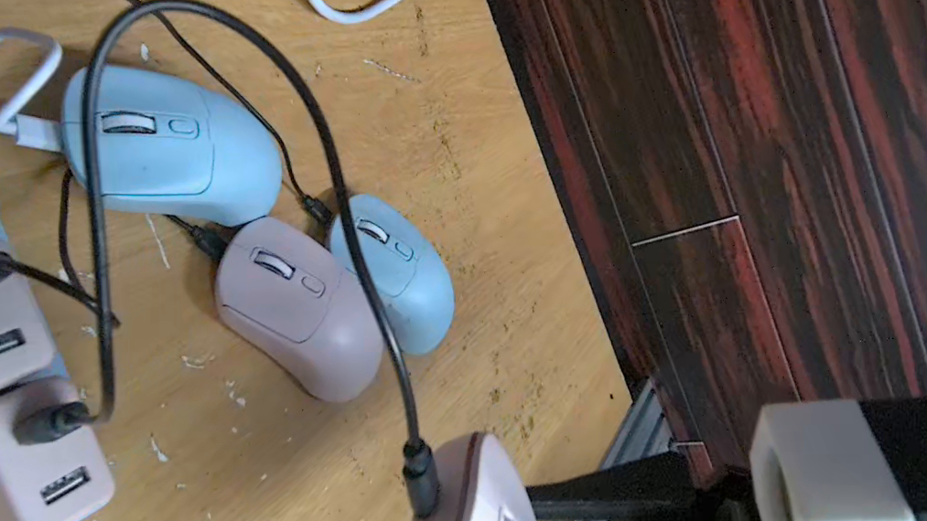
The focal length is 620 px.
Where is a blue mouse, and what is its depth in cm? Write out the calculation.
Location: (412, 278)
Endpoints: (376, 198), (439, 343)
Span in the image = √((439 − 376)² + (343 − 198)²) = 158 px
Physical span ≈ 9.6 cm
Distance from the camera = focal length × physical span / span in the image = 620 × 9.6 / 158 = 37.7 cm
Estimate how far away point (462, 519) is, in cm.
15.5
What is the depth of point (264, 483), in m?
0.30
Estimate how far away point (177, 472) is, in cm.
27.1
